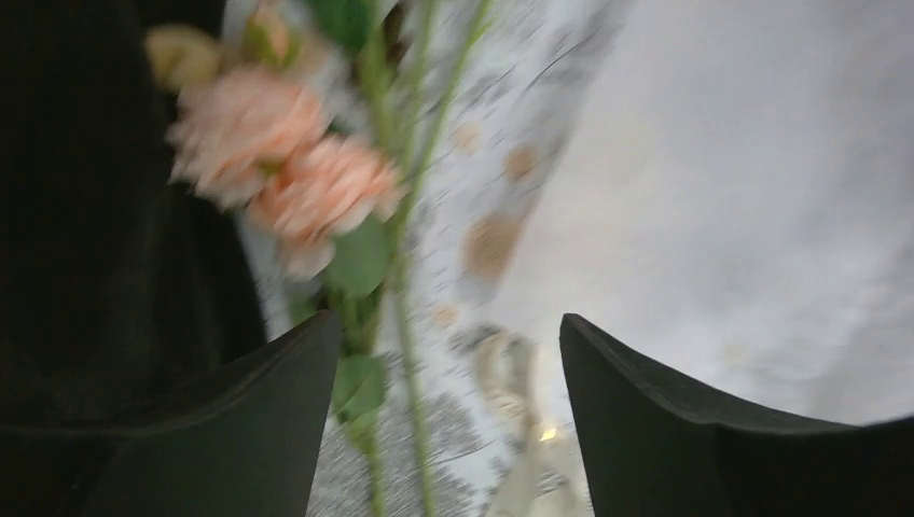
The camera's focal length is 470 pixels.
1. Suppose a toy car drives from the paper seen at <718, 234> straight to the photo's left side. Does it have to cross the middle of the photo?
yes
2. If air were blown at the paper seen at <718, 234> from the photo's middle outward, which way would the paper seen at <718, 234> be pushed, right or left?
right
